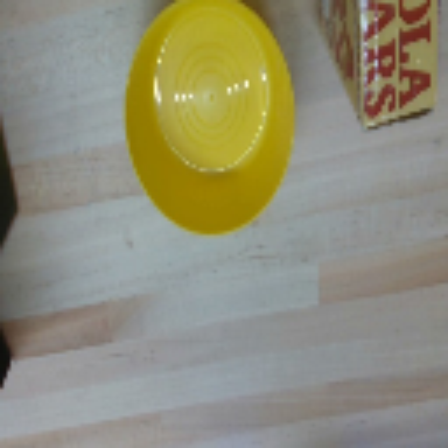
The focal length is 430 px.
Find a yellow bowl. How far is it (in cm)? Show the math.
Location: (218, 155)
Edge pixels: (127, 117), (292, 117)
Size in pixels = 292 - 127 = 165 px
Real size ≈ 11.3 cm
Distance from the camera = focal length × real size / size in pixels = 430 × 11.3 / 165 = 29.4 cm
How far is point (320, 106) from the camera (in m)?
0.317
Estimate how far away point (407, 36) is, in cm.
19.6
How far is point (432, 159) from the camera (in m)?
0.332
